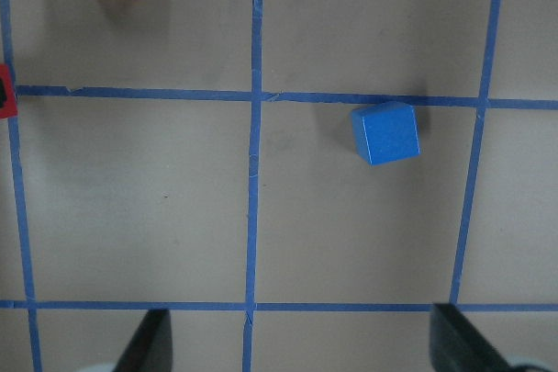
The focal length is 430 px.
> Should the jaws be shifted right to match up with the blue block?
Yes
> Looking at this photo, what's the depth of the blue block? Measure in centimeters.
About 39.6 centimeters.
